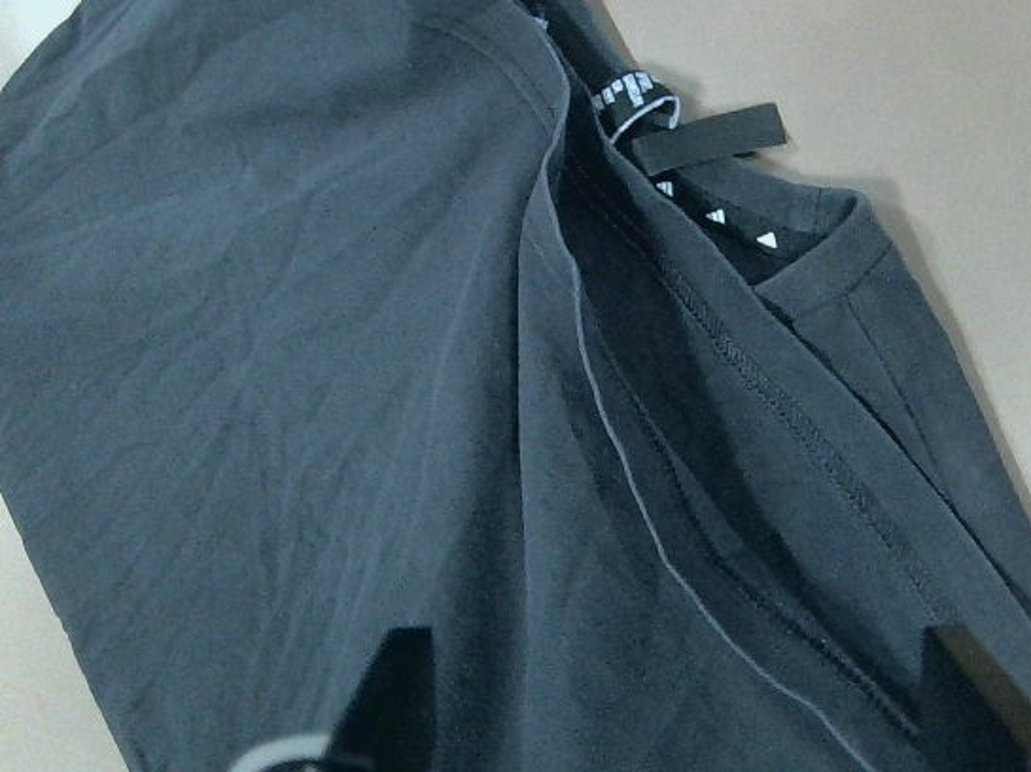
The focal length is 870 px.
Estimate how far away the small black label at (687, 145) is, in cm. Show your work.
Physical span ≈ 4.9 cm
Edge pixels: (633, 158), (782, 123)
Span in pixels = √((782 - 633)² + (158 - 123)²) = 153 px
Depth = focal length · physical span / span in pixels = 870 · 4.9 / 153 = 27.9 cm
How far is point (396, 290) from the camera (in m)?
0.336
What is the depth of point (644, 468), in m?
0.271
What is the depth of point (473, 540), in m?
0.302
